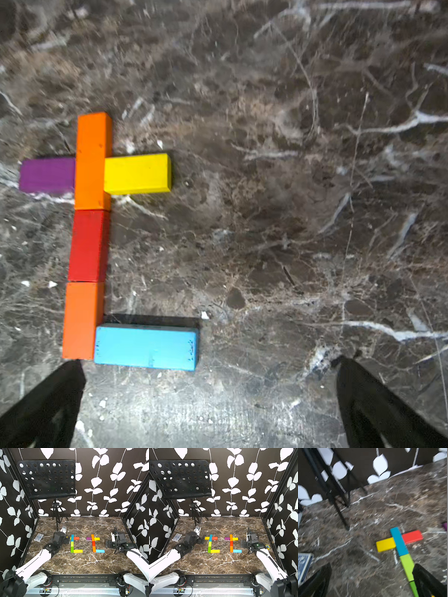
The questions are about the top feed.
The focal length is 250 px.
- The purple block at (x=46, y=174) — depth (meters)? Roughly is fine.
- Estimated at 0.24m.
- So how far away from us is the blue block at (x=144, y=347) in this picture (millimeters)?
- Its depth is about 208mm.
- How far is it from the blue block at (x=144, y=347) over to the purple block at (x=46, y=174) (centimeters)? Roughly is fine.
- About 18cm apart.
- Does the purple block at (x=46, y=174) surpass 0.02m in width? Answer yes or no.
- Yes.
